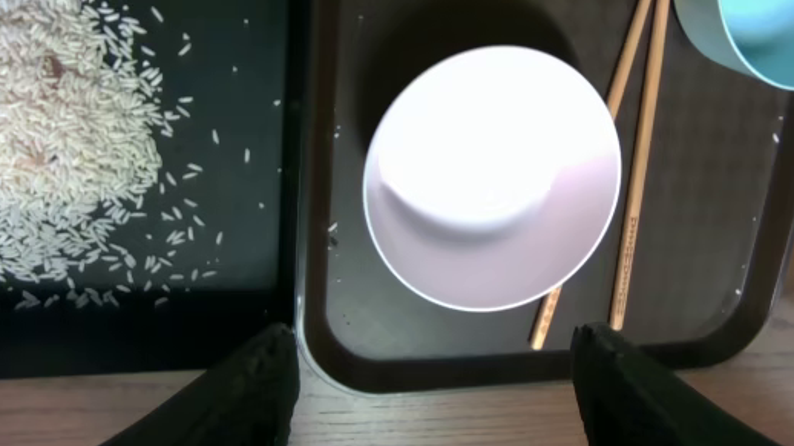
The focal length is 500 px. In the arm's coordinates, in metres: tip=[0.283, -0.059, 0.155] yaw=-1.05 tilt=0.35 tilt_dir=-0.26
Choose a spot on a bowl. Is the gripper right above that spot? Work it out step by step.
Bowl: at (494, 169)
Spot straight below the gripper: (349, 173)
Offset right in the image ≈ 0.076 m
Offset up in the image ≈ 0.000 m
Image right, in the arm's axes = (cos(yaw), sin(yaw)) = (cos(-1.05), sin(-1.05)) = (0.498, -0.867)
Image up, in the arm's axes = (-sin(yaw), cos(yaw)) = (0.867, 0.498)
Move = offset right × image right + offset up × image up = 0.076 × (0.498, -0.867) + 0.000 × (0.867, 0.498) = (0.038, -0.066) m
Goal = tip + move = (0.283, -0.059) + (0.038, -0.066) = (0.321, -0.125) m
Distance to move = √(0.038² + (-0.066)²) = 0.076 m
Lined up (within 0.02 m)? 0.076 ≥ 0.02, so no
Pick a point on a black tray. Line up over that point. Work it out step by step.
Black tray: at (413, 5)
Spot straight below the gripper: (349, 173)
Offset right in the image ≈ 0.032 m
Offset up in the image ≈ 0.081 m
Image right, in the arm's axes = (cos(yaw), sin(yaw)) = (cos(-1.05), sin(-1.05)) = (0.498, -0.867)
Image up, in the arm's axes = (-sin(yaw), cos(yaw)) = (0.867, 0.498)
Move = offset right × image right + offset up × image up = 0.032 × (0.498, -0.867) + 0.081 × (0.867, 0.498) = (0.086, 0.013) m
Goal = tip + move = (0.283, -0.059) + (0.086, 0.013) = (0.369, -0.046) m
Distance to move = √(0.086² + 0.013²) = 0.087 m
Already lined up (within 0.02 m)? 0.087 ≥ 0.02, so no
